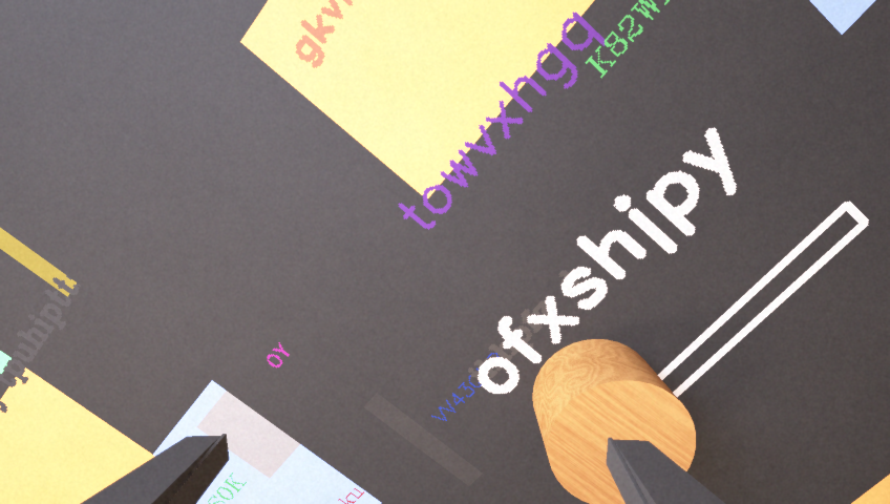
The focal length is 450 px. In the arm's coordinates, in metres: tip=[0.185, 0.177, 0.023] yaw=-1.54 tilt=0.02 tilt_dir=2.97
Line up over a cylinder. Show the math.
Cylinder: at (601, 407)
Going straight down, the gripper lands at: (434, 318)
Error right in the image ≈ 0.060 m
Error up in the image ≈ -0.019 m
Image right, in the arm's axes = (cos(yaw), sin(yaw)) = (cos(-1.54), sin(-1.54)) = (0.031, -1.000)
Image up, in the arm's axes = (-sin(yaw), cos(yaw)) = (1.000, 0.031)
Move = error right × image right + error up × image up = 0.060 × (0.031, -1.000) + (-0.019) × (1.000, 0.031) = (-0.017, -0.061) m
Target = tip + move = (0.185, 0.177) + (-0.017, -0.061) = (0.168, 0.116) m
Length of the move = √((-0.017)² + (-0.061)²) = 0.063 m
Lined up before the move (within 0.02 m)? 0.063 ≥ 0.02, so no
